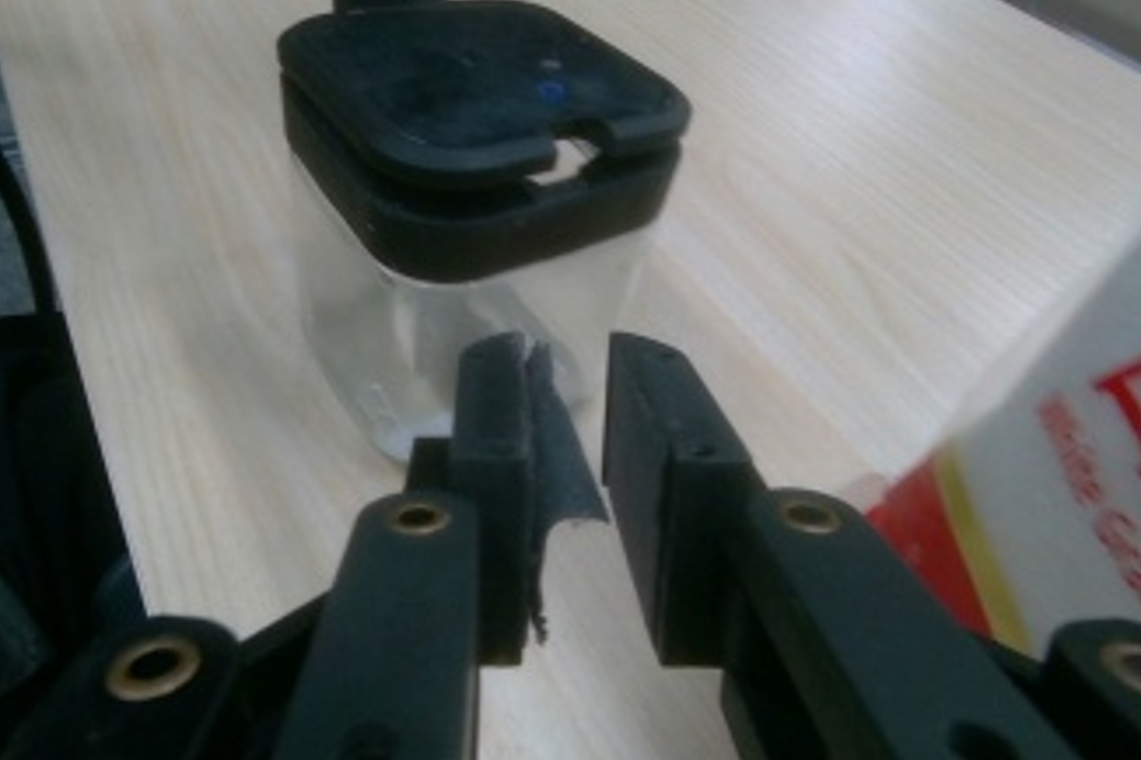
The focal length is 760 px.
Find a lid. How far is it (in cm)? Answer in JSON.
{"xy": [449, 82], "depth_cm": 15.1}
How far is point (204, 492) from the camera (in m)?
0.187
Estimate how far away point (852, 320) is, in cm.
26.1
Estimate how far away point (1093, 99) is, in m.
0.411
